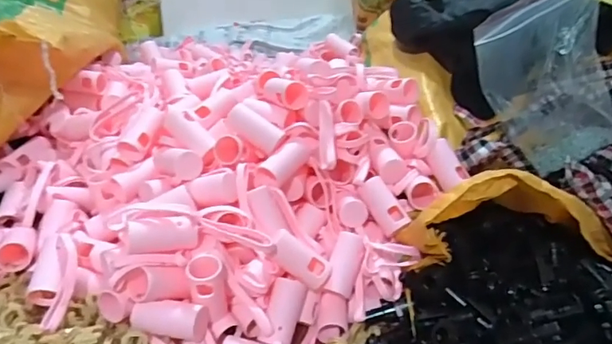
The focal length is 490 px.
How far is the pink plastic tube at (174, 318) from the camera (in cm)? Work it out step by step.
Endpoints: (131, 311), (207, 325)
True size ≈ 6.8 cm
Size in pixels = √((207 - 131)² + (325 - 311)²) = 77 px
Depth = focal length × true size / size in pixels = 490 × 6.8 / 77 = 43.3 cm
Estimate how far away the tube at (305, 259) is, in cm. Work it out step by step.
Endpoints: (272, 238), (327, 279)
True size ≈ 6.5 cm
Size in pixels = √((327 - 272)² + (279 - 238)²) = 69 px
Depth = focal length × true size / size in pixels = 490 × 6.5 / 69 = 46.2 cm
